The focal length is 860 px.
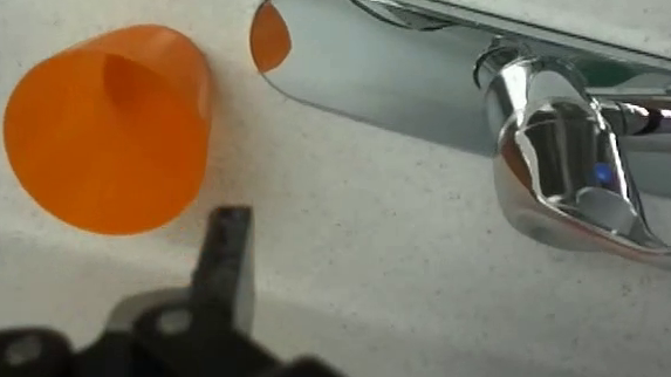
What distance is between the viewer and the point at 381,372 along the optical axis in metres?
0.42

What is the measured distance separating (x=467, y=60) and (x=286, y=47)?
3.16 inches

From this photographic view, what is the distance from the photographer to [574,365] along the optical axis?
45.7cm

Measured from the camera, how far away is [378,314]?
0.45m

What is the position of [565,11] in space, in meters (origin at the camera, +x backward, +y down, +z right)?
(-0.371, -0.077, 0.100)

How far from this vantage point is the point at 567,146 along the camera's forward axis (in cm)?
29.9

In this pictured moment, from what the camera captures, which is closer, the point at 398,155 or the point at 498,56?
the point at 498,56

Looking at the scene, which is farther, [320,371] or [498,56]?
[498,56]

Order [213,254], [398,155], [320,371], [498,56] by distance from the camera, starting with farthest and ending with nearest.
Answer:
[398,155] → [498,56] → [213,254] → [320,371]

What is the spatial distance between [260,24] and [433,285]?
160 mm

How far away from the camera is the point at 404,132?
396mm

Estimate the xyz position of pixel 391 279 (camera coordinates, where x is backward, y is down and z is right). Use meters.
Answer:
(-0.438, 0.045, 0.028)

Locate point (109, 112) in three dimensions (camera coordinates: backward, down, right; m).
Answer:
(-0.391, -0.035, -0.104)

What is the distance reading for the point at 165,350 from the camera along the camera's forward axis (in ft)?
0.36

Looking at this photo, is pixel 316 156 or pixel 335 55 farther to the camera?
pixel 316 156

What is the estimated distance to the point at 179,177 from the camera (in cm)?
34.3

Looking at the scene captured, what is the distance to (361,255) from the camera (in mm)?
433

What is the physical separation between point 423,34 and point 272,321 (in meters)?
0.16

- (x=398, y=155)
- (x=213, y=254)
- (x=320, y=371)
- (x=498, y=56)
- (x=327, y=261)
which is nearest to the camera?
(x=320, y=371)

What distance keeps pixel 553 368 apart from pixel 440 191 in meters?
0.12

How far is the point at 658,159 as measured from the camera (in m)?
0.40

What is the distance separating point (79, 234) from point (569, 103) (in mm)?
249

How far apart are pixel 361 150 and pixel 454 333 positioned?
0.372 feet
